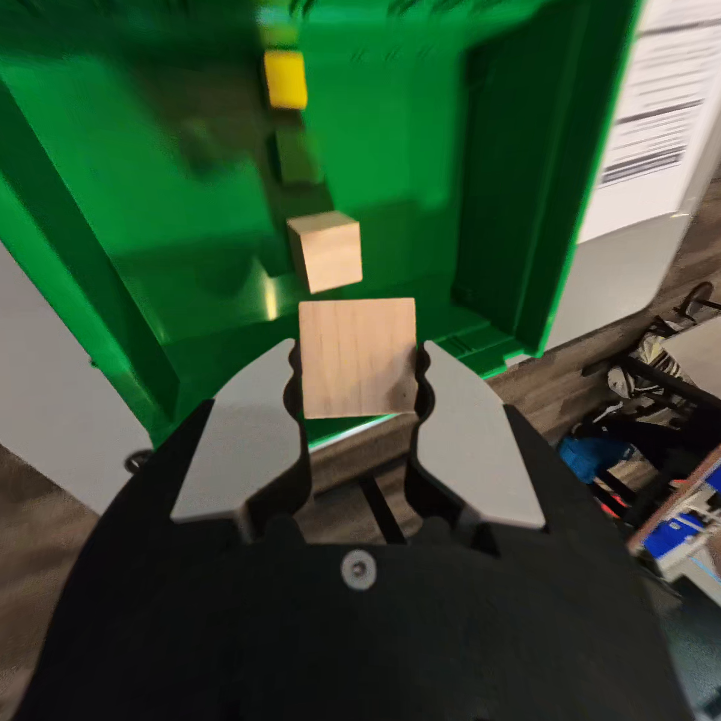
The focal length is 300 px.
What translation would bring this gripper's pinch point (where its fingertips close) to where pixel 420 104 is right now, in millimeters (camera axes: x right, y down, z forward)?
(42, -170, 64)

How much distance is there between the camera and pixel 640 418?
251.3cm

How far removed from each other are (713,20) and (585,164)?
0.900 feet

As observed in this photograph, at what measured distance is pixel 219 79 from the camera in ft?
0.543

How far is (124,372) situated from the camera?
0.178m

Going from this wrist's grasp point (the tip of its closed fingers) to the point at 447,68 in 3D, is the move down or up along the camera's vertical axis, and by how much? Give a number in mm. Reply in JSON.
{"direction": "up", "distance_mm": 190}

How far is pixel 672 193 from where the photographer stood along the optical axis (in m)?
0.358

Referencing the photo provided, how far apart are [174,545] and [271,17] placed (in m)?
0.193

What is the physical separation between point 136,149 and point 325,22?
118 millimetres

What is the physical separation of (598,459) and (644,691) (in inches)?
114.84

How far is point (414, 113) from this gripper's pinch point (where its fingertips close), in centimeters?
18.1

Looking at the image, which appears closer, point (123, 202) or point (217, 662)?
point (217, 662)

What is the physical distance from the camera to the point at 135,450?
262 mm

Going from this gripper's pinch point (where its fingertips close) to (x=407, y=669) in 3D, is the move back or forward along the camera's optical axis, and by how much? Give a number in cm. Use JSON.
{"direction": "back", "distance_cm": 10.5}

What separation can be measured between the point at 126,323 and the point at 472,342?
250 millimetres

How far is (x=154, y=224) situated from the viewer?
18.7cm

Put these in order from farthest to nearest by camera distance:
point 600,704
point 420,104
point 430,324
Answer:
point 430,324, point 420,104, point 600,704

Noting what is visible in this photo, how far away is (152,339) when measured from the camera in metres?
0.215

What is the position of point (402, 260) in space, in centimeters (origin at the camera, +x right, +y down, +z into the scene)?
(3.7, -8.7, 26.5)

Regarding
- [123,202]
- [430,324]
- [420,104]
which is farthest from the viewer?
[430,324]

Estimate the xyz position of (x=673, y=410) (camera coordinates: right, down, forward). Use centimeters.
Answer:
(247.0, 39.6, 239.0)

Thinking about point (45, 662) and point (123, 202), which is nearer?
point (45, 662)

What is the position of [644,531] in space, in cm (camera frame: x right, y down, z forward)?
(170.5, 102.6, 181.8)

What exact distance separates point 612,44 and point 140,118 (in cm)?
23.9

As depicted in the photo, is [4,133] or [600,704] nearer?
[600,704]

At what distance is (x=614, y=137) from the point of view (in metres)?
0.286

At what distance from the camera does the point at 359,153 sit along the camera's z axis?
0.210 meters
